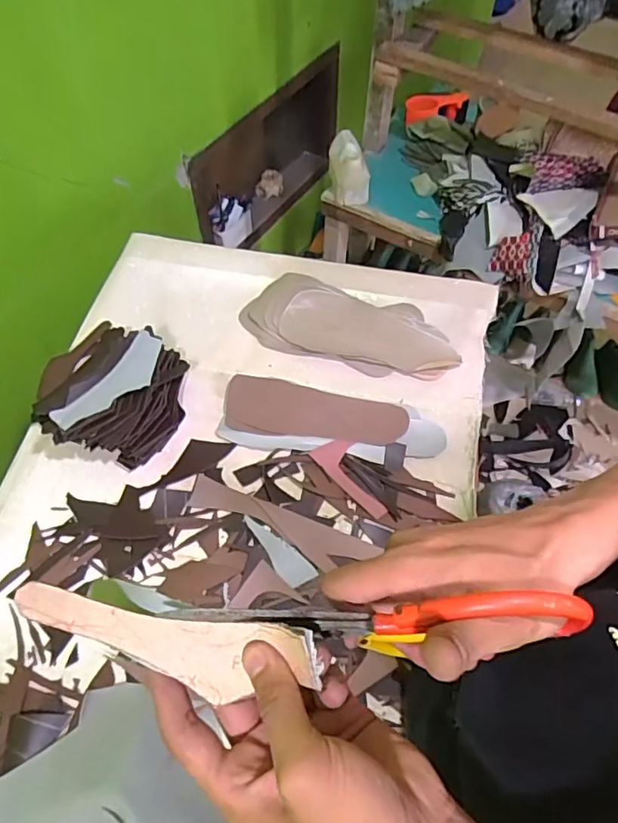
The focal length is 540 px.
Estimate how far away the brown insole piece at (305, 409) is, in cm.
75.4
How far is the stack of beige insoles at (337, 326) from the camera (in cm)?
81.5
